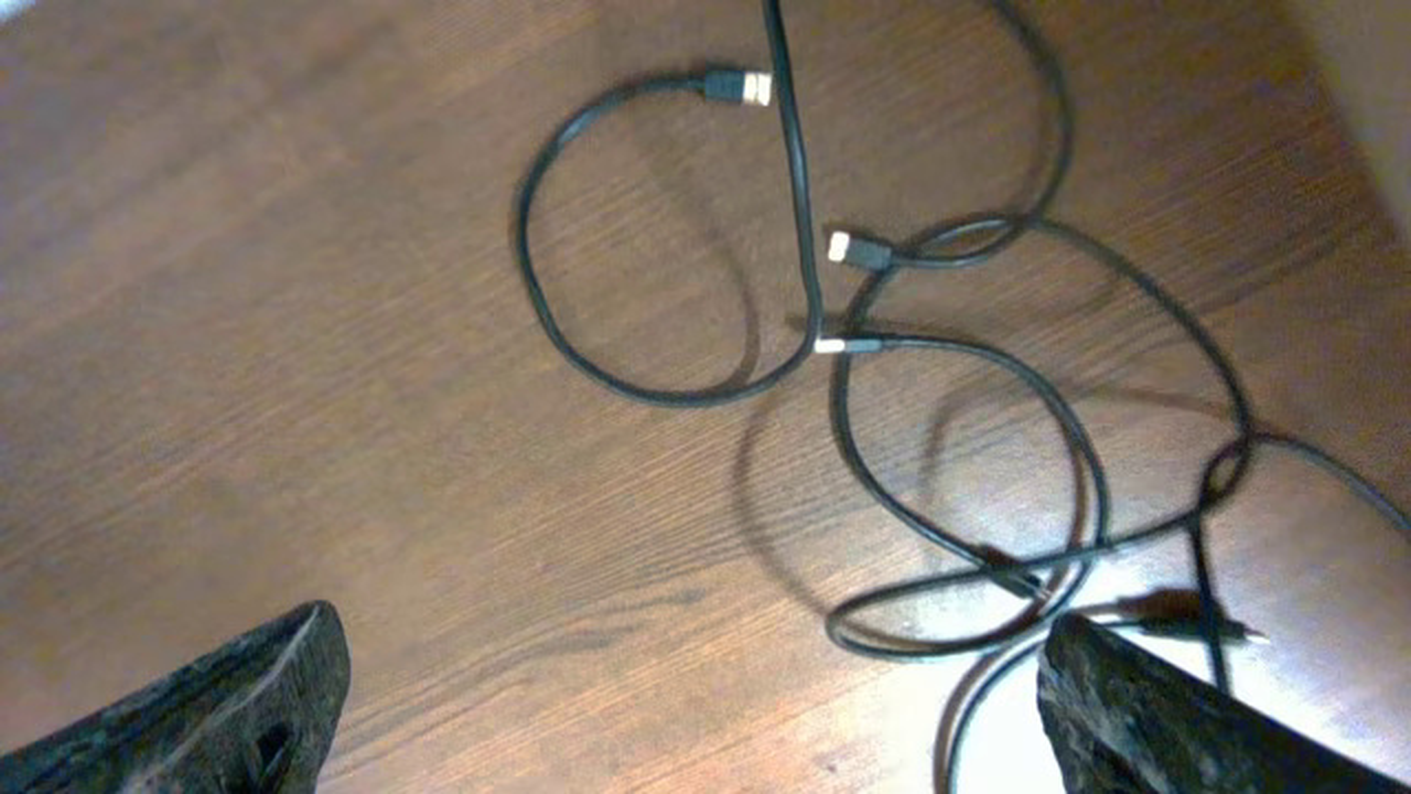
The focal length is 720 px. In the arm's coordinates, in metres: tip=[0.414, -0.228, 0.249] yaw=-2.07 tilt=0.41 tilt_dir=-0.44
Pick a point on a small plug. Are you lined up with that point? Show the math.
Small plug: pixel (854, 250)
Spot straight below the gripper: (716, 456)
Offset right in the picture ≈ 0.066 m
Offset up in the picture ≈ 0.101 m
Picture right, in the arm's axes = (cos(yaw), sin(yaw)) = (cos(-2.07), sin(-2.07)) = (-0.479, -0.878)
Picture up, in the arm's axes = (-sin(yaw), cos(yaw)) = (0.878, -0.479)
Move = offset right × picture right + offset up × picture up = 0.066 × (-0.479, -0.878) + 0.101 × (0.878, -0.479) = (0.057, -0.106) m
Target = tip + move = (0.414, -0.228) + (0.057, -0.106) = (0.471, -0.334) m
Length of the move = √(0.057² + (-0.106)²) = 0.120 m
Lined up (within 0.02 m)? 0.120 ≥ 0.02, so no
